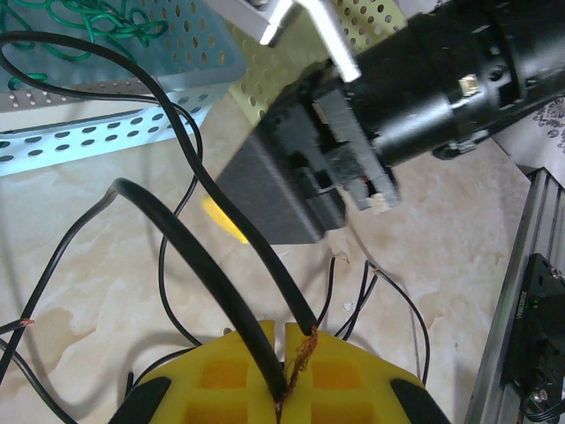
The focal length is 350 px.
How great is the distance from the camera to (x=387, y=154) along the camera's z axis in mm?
154

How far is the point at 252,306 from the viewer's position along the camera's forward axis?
250 mm

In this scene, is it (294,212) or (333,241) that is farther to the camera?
(333,241)

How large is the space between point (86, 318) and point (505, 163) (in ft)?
1.906

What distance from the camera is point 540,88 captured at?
0.133 metres

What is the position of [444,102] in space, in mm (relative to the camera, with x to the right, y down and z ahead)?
(68, -45, 139)

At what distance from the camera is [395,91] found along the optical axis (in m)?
0.142

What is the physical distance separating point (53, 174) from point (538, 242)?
570mm

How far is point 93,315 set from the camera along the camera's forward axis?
0.665 feet

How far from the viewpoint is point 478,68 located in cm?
13.2

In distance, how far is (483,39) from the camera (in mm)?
130

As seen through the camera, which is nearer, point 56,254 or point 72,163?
point 56,254

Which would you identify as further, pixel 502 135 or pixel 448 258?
pixel 502 135

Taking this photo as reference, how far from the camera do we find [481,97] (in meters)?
0.136

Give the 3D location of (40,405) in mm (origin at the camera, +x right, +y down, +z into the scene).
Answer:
(-121, 97, 176)

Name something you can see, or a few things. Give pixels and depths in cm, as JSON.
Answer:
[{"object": "blue basket", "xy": [106, 132], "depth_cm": 21.8}]

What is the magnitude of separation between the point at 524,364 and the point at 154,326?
1.191 ft

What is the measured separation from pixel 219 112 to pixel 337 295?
188 millimetres
